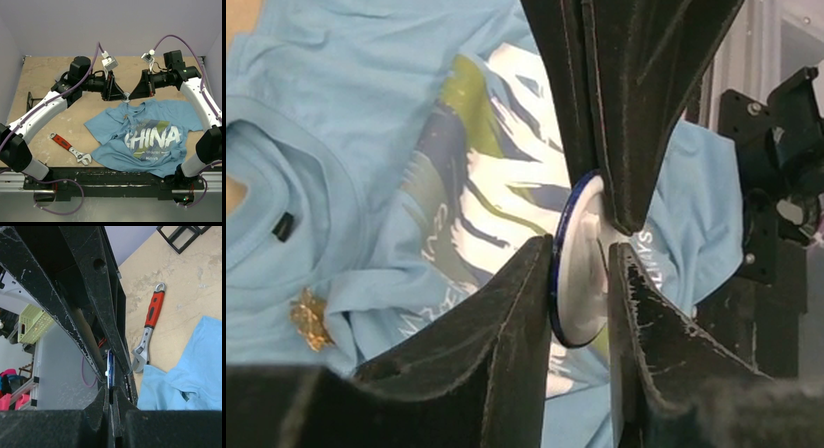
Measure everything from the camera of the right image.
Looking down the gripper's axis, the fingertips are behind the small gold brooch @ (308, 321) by 7.6 centimeters.
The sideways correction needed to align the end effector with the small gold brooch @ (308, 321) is 16.6 centimeters to the left.
